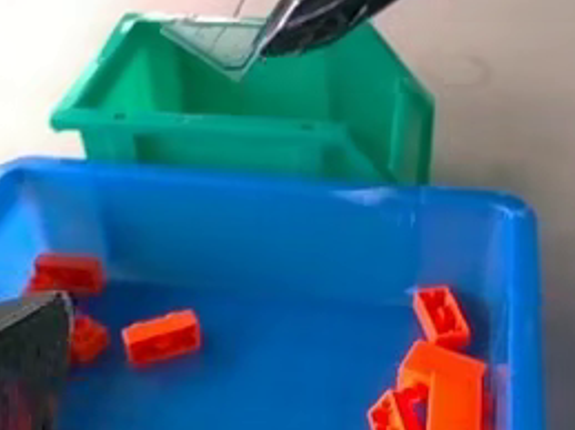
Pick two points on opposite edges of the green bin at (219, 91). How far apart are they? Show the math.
True size ~ 17.0 cm
Edges: (79, 81), (431, 108)
Size in the image = sqrt((431 - 79)**2 + (108 - 81)**2) = 353 px
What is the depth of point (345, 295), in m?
0.378
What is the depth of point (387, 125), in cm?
44.9
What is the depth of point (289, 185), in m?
0.353
